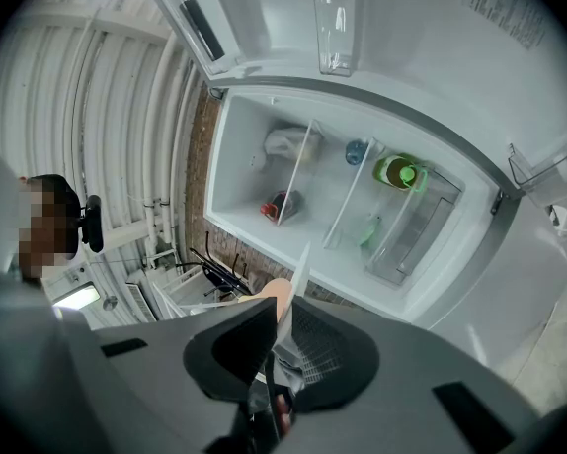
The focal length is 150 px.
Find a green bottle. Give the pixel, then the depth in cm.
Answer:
(400, 171), 33.4 cm

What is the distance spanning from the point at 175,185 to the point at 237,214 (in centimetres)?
119.6

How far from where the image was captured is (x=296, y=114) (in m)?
0.423

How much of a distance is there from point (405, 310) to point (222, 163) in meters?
0.765

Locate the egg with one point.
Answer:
(281, 289)

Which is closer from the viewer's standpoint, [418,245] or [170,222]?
[418,245]

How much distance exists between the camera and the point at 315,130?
19.94 inches

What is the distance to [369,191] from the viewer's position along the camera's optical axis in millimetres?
635

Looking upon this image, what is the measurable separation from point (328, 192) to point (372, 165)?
0.249 m

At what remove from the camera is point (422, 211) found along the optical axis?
36.9cm

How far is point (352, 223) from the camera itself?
0.714 metres

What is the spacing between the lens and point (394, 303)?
14.65 inches

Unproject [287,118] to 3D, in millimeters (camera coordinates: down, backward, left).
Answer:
(-410, -492, -15)

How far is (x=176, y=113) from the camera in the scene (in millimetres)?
948

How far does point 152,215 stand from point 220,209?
3.944ft

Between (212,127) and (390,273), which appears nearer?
(390,273)

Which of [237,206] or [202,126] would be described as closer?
[237,206]

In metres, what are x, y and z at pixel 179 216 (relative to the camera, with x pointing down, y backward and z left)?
(-0.130, -1.568, 1.235)

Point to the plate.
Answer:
(303, 270)

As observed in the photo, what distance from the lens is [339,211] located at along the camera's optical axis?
0.739m
